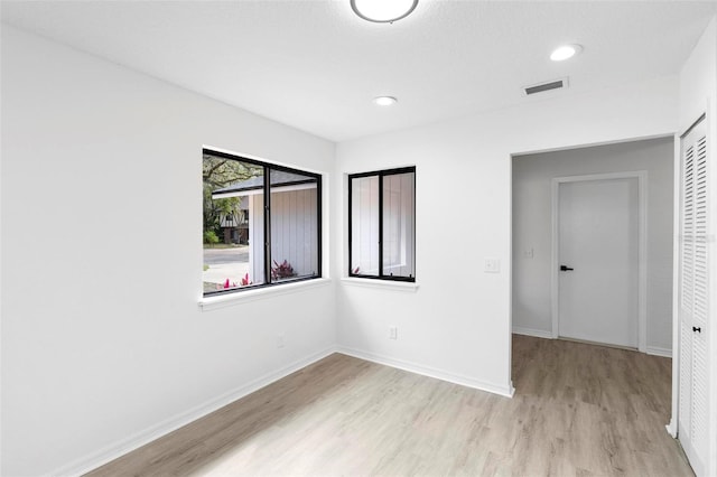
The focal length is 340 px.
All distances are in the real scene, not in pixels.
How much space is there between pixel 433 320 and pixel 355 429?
1.33 m

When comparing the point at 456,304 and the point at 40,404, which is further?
the point at 456,304

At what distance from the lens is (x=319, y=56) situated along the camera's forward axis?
6.86 feet

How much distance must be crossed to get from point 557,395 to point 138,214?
11.7 feet

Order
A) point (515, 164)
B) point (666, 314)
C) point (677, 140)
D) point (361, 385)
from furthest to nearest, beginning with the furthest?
point (515, 164)
point (666, 314)
point (361, 385)
point (677, 140)

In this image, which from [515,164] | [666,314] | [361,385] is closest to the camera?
[361,385]

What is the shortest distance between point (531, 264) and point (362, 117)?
309cm

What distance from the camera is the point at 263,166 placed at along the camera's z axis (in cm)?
337

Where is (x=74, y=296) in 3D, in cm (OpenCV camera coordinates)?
(-166, 34, 201)

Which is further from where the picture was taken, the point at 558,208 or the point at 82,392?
the point at 558,208

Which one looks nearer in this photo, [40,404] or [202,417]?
[40,404]

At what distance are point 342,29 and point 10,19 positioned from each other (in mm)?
1657

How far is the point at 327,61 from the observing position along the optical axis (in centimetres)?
215

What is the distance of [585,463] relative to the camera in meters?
2.10

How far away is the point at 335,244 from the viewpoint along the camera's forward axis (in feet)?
13.4

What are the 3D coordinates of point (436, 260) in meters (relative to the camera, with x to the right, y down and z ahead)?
(0.76, 0.21, 3.37)

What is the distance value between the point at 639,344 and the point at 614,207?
1.61 m

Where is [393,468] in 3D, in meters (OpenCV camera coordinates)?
(0.21, 1.39, 2.08)

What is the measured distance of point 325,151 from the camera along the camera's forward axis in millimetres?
3934

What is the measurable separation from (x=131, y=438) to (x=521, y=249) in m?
4.59

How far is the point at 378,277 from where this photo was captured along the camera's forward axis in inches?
155

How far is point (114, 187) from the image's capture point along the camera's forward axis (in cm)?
218

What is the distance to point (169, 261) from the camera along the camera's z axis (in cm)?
248
